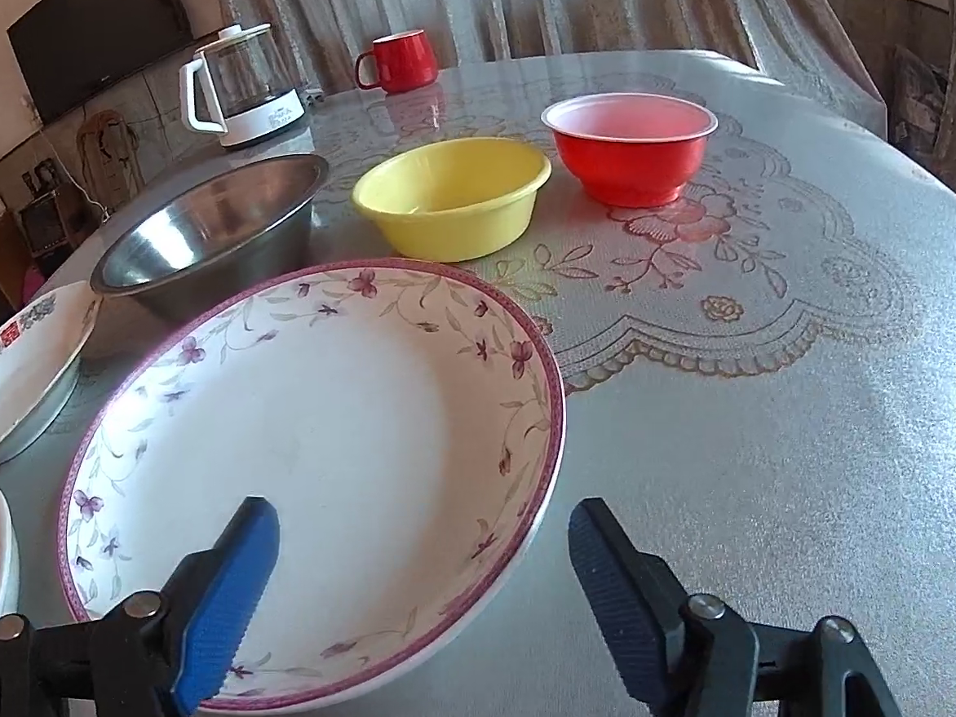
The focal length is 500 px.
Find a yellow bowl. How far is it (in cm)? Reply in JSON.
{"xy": [422, 216], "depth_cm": 24.1}
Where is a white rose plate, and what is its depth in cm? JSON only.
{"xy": [390, 400], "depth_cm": 20.3}
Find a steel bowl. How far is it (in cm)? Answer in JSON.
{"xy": [149, 260], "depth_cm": 32.0}
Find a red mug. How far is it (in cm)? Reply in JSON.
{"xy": [403, 58], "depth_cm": 62.4}
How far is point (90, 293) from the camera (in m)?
0.303
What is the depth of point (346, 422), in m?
0.200
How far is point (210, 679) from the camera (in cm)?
6.6
